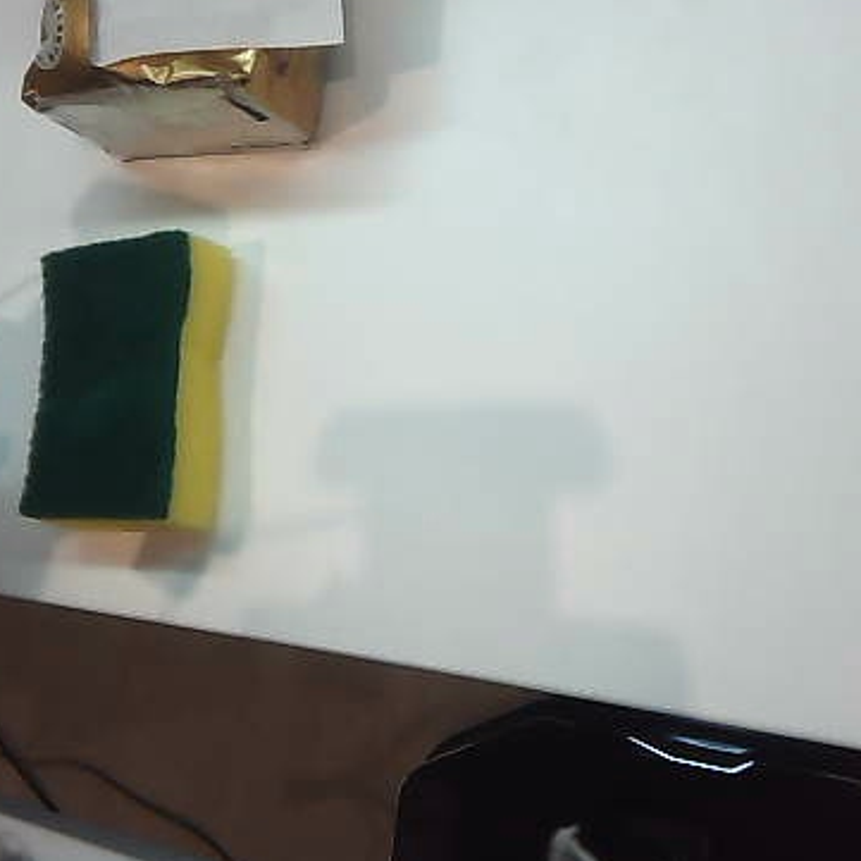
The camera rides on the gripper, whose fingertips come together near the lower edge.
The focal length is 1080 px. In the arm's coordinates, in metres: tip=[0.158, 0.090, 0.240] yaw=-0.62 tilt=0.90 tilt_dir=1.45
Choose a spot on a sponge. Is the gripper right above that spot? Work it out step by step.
Sponge: pixel (127, 378)
Spot straight below the gripper: (814, 736)
Offset right in the image ≈ -0.216 m
Offset up in the image ≈ 0.112 m
Image right, in the arm's axes = (cos(yaw), sin(yaw)) = (cos(-0.62), sin(-0.62)) = (0.814, -0.581)
Image up, in the arm's axes = (-sin(yaw), cos(yaw)) = (0.581, 0.814)
Move = offset right · image right + offset up · image up = -0.216 · (0.814, -0.581) + 0.112 · (0.581, 0.814) = (-0.111, 0.217) m
New position = tip + move = (0.158, 0.090) + (-0.111, 0.217) = (0.047, 0.307) m
Distance to move = √((-0.111)² + 0.217²) = 0.244 m
Lined up (within 0.02 m)? 0.244 ≥ 0.02, so no
